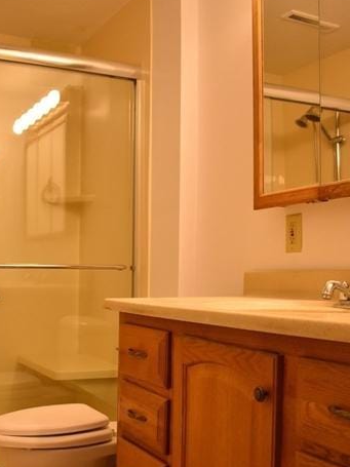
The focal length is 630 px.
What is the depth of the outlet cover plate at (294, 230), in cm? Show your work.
Endpoints: (293, 213), (293, 253)
Actual span: about 12.5 cm
Span in the image = 253 - 213 = 40 px
Depth = focal length * actual span / span in the image = 630 * 12.5 / 40 = 196.9 cm
